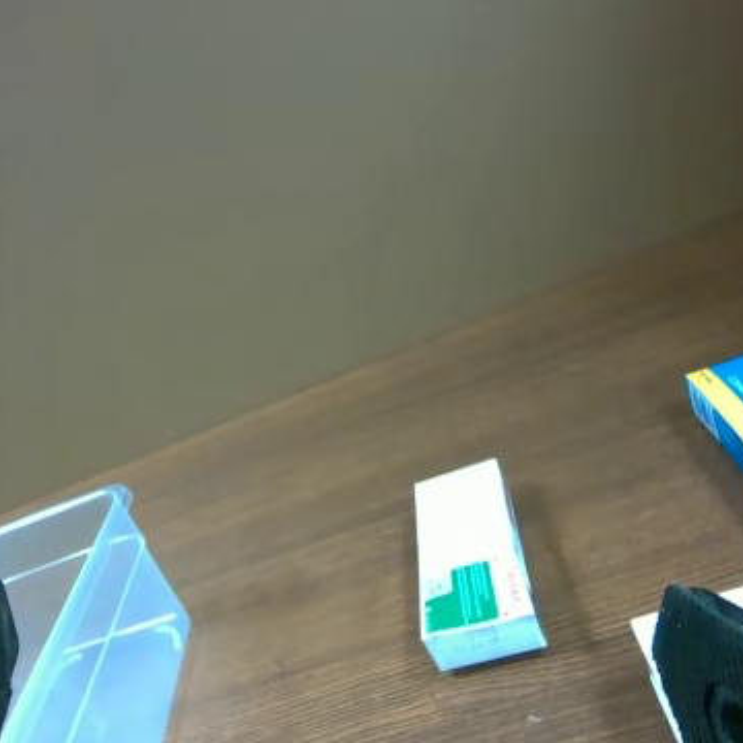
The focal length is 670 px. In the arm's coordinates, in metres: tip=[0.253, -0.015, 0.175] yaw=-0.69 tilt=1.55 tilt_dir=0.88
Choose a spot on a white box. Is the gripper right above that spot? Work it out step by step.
White box: at (479, 628)
Going straight down, the gripper lands: below the picture
Offset right in the picture ≈ -0.010 m
Offset up in the picture ≈ 0.144 m
Picture right, in the arm's axes = (cos(yaw), sin(yaw)) = (cos(-0.69), sin(-0.69)) = (0.771, -0.637)
Picture up, in the arm's axes = (-sin(yaw), cos(yaw)) = (0.637, 0.771)
Move = offset right * picture right + offset up * picture up = -0.010 * (0.771, -0.637) + 0.144 * (0.637, 0.771) = (0.084, 0.117) m
Goal = tip + move = (0.253, -0.015) + (0.084, 0.117) = (0.337, 0.102) m
Distance to move = sqrt(0.084^2 + 0.117^2) = 0.144 m
Lined up (within 0.02 m)? 0.144 >= 0.02, so no
